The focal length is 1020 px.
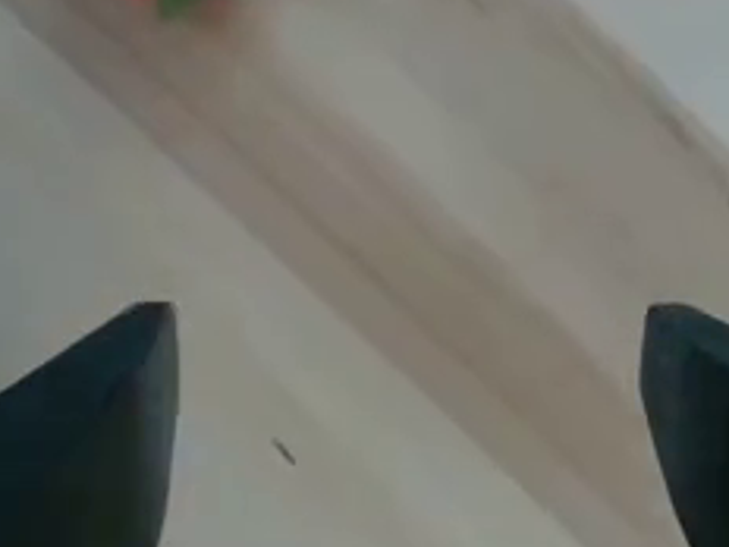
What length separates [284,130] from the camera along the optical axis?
0.19 metres

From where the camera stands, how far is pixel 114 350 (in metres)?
0.09

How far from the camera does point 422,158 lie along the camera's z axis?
18.8 centimetres

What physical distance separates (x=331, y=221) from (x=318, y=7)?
0.04m

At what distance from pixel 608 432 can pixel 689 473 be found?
3.50 inches

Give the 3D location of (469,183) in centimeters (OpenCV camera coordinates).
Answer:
(1.9, -1.7, 18.7)

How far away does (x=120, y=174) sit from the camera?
19.6 cm

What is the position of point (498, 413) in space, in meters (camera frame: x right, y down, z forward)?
(0.024, 0.025, 0.189)

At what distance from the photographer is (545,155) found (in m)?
0.18

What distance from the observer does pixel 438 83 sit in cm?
18.7

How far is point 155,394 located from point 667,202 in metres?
0.12

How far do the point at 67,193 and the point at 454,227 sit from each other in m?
0.07

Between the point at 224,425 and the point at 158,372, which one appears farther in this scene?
the point at 224,425

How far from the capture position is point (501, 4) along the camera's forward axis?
184 millimetres

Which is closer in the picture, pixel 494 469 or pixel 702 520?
pixel 702 520

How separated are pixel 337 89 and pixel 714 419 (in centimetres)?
11.3

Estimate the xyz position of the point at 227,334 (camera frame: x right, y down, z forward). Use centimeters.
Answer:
(-2.6, 1.1, 19.5)

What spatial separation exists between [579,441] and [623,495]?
1.2 cm

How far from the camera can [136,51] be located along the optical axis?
194 mm

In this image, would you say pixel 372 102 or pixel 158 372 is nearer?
pixel 158 372

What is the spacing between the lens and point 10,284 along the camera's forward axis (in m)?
0.20
